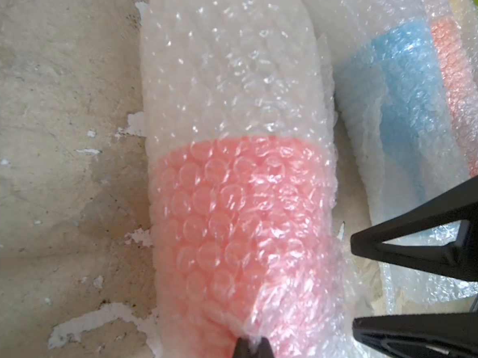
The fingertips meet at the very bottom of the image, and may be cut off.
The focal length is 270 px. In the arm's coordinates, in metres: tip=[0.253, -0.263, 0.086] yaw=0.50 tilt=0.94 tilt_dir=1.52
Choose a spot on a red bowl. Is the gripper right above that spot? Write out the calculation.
Red bowl: at (234, 222)
Spot straight below the gripper: (175, 330)
Gap right in the image ≈ -0.011 m (measured parallel to the ground, though from here the point appears right of the landing spot)
Gap up in the image ≈ 0.042 m
Image right, in the arm's axes = (cos(yaw), sin(yaw)) = (cos(0.50), sin(0.50)) = (0.878, 0.479)
Image up, in the arm's axes = (-sin(yaw), cos(yaw)) = (-0.479, 0.878)
Move = gap right * image right + gap up * image up = -0.011 * (0.878, 0.479) + 0.042 * (-0.479, 0.878) = (-0.030, 0.032) m
New position = tip + move = (0.253, -0.263) + (-0.030, 0.032) = (0.223, -0.231) m
Length of the move = sqrt((-0.030)^2 + 0.032^2) = 0.044 m
Lined up (within 0.02 m)? 0.044 >= 0.02, so no
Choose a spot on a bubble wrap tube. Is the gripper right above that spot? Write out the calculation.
Bubble wrap tube: at (234, 87)
Spot straight below the gripper: (175, 330)
Gap right in the image ≈ -0.014 m (measured parallel to the ground, though from here the point appears right of the landing spot)
Gap up in the image ≈ 0.092 m
Image right, in the arm's axes = (cos(yaw), sin(yaw)) = (cos(0.50), sin(0.50)) = (0.878, 0.479)
Image up, in the arm's axes = (-sin(yaw), cos(yaw)) = (-0.479, 0.878)
Move = gap right * image right + gap up * image up = -0.014 * (0.878, 0.479) + 0.092 * (-0.479, 0.878) = (-0.056, 0.074) m
New position = tip + move = (0.253, -0.263) + (-0.056, 0.074) = (0.197, -0.189) m
Length of the move = sqrt((-0.056)^2 + 0.074^2) = 0.093 m
Lined up (within 0.02 m)? 0.093 >= 0.02, so no
